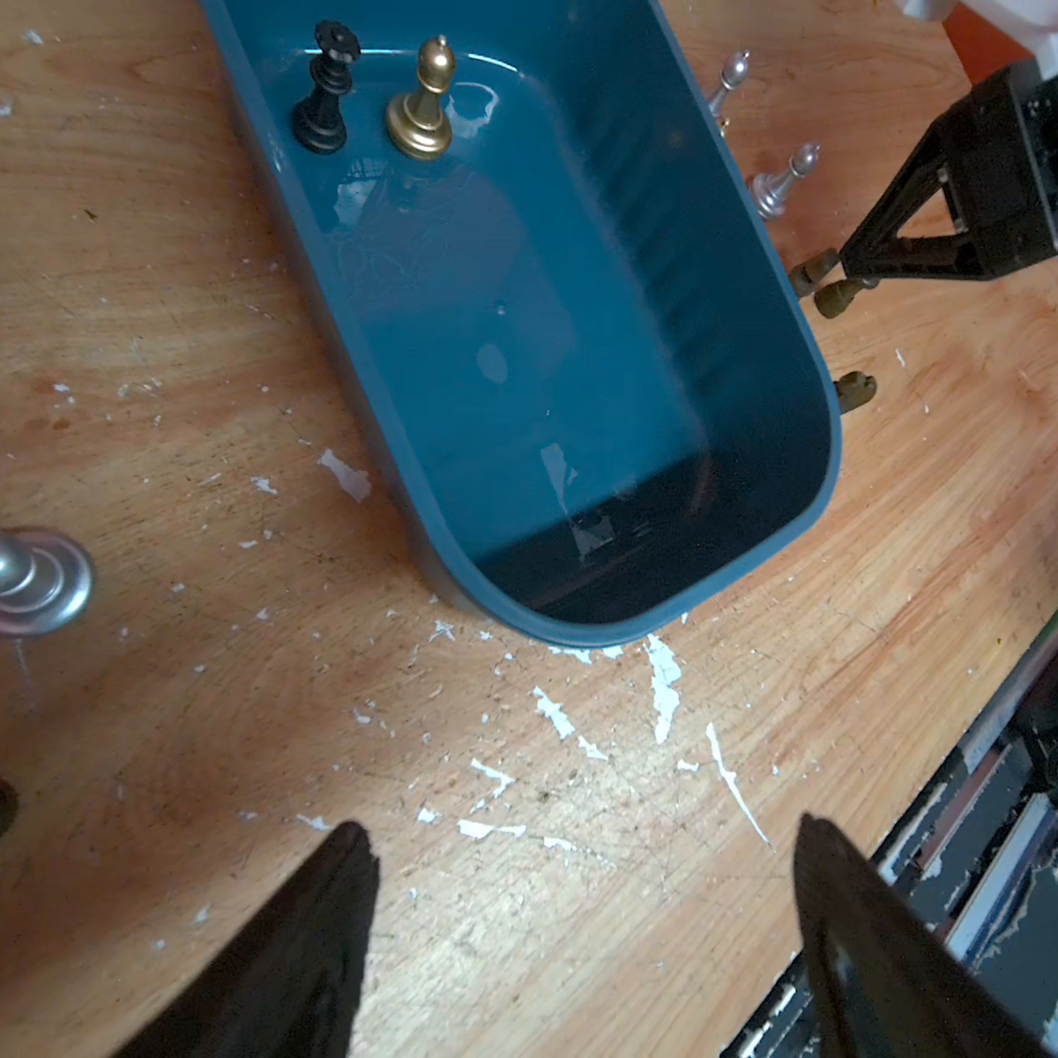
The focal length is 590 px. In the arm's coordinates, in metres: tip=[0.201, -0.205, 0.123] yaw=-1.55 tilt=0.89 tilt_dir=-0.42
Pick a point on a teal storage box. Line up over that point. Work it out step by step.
Teal storage box: pixel (546, 367)
Going straight down, the gripper lands at: (419, 784)
Gap right in the image ≈ 0.038 m
Gap up in the image ≈ 0.146 m
Image right, in the arm's axes = (cos(yaw), sin(yaw)) = (cos(-1.55), sin(-1.55)) = (0.021, -1.000)
Image up, in the arm's axes = (-sin(yaw), cos(yaw)) = (1.000, 0.021)
Move = gap right · image right + gap up · image up = 0.038 · (0.021, -1.000) + 0.146 · (1.000, 0.021) = (0.147, -0.035) m
New position = tip + move = (0.201, -0.205) + (0.147, -0.035) = (0.348, -0.240) m
Distance to move = √(0.147² + (-0.035)²) = 0.151 m
Lined up to begin with (within 0.02 m)? 0.151 ≥ 0.02, so no
